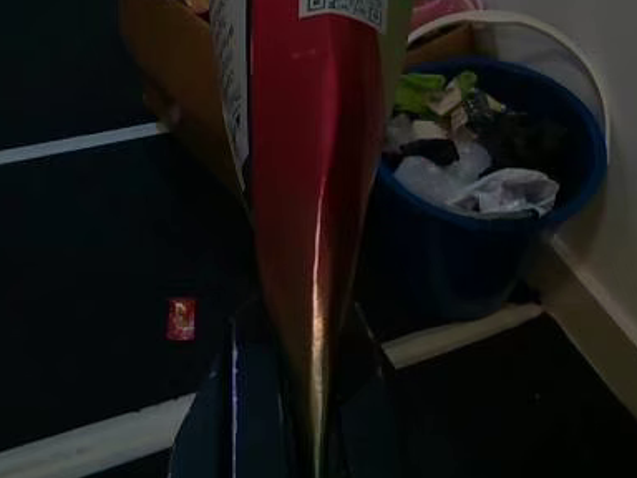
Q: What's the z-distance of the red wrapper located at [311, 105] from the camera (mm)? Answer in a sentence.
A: The distance from the camera to the red wrapper located at [311, 105] is 95 millimetres.
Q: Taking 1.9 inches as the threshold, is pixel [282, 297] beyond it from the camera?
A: Yes
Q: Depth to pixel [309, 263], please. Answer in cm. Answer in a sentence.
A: Pixel [309, 263] lies at roughly 8.5 centimetres from the camera.
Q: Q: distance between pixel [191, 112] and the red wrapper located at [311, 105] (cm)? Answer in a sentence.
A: Measured point to point, pixel [191, 112] and the red wrapper located at [311, 105] are 102.5 centimetres apart.
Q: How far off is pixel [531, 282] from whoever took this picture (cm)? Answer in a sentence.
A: Pixel [531, 282] sits 107.2 centimetres from the camera.
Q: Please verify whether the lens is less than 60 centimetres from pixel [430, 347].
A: No
